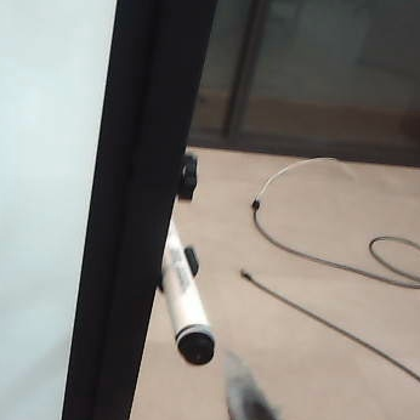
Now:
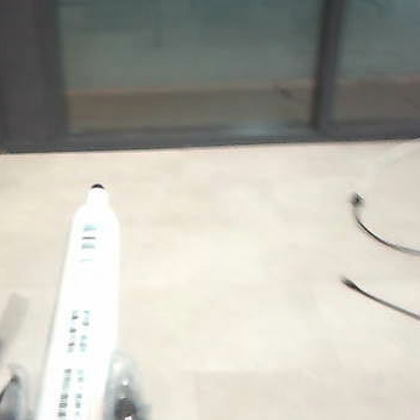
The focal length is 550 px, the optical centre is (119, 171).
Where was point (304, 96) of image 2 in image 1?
[219, 106]
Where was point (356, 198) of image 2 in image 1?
[256, 203]
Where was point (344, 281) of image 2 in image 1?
[241, 272]
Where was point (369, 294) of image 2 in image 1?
[261, 285]
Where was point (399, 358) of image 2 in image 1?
[282, 339]
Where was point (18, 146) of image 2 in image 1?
out of view
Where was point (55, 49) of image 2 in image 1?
hidden
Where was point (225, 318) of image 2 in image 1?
hidden
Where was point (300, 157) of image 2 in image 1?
[211, 161]
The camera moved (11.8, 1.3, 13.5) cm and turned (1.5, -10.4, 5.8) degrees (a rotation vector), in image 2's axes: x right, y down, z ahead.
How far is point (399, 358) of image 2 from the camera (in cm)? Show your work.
In image 1: (282, 339)
Lens distortion: small
Corrected for the turn = (282, 339) rotated by (-1.5, 10.4, -5.8) degrees = (419, 345)
Shift in x = 419 − 399 = 20 px
Pixels from centre = 419 − 119 = 300 px
Depth = (focal length × move right − pixels from centre × move ahead) ÷ shift = (550 × 11.8 − 300 × 13.5) ÷ 20 = (6490 − 4050) ÷ 20 = 2440 ÷ 20 = 122.0 cm
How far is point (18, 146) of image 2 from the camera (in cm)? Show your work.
In image 1: out of view, so can't triangulate
Depth by eye ≈ 221.9 cm
